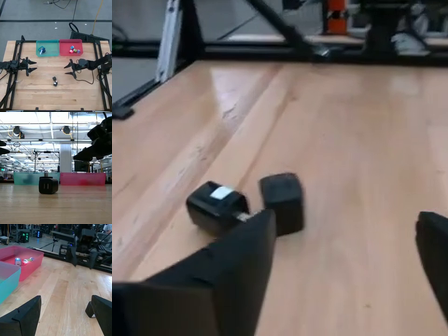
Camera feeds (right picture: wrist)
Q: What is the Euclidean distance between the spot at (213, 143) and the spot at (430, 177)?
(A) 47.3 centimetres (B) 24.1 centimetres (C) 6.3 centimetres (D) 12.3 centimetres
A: (B) 24.1 centimetres
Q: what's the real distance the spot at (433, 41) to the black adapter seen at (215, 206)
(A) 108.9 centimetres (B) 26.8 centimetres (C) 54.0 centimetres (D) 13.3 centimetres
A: (C) 54.0 centimetres
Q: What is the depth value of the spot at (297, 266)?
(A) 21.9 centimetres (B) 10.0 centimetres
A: (A) 21.9 centimetres
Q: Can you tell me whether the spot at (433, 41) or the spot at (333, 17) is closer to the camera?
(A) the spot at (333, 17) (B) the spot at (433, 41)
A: (B) the spot at (433, 41)
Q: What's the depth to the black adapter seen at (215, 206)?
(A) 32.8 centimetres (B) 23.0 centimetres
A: (B) 23.0 centimetres
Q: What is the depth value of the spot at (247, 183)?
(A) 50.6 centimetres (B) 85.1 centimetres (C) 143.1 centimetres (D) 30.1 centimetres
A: (D) 30.1 centimetres
